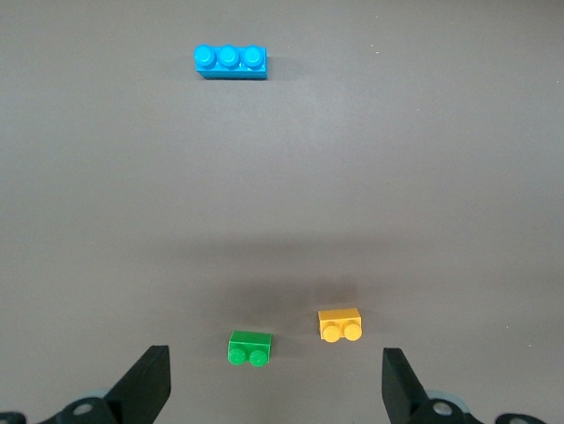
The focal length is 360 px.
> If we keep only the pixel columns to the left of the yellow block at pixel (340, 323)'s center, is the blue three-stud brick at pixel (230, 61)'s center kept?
yes
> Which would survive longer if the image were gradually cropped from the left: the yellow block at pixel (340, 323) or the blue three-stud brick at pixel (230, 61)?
the yellow block
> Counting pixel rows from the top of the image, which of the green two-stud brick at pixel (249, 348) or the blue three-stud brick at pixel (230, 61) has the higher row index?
the green two-stud brick
